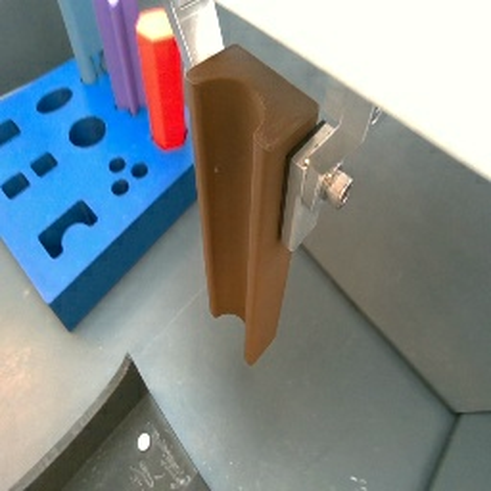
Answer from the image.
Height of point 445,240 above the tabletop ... 7.8 centimetres
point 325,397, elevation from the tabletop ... 0.0 centimetres
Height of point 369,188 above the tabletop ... 7.0 centimetres
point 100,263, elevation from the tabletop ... 4.0 centimetres
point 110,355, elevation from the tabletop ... 0.0 centimetres
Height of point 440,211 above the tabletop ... 8.8 centimetres
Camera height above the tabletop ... 30.0 centimetres
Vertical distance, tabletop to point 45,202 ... 5.0 centimetres
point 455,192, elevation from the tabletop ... 10.2 centimetres
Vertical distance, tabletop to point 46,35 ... 3.5 centimetres
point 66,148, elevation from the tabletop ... 5.0 centimetres
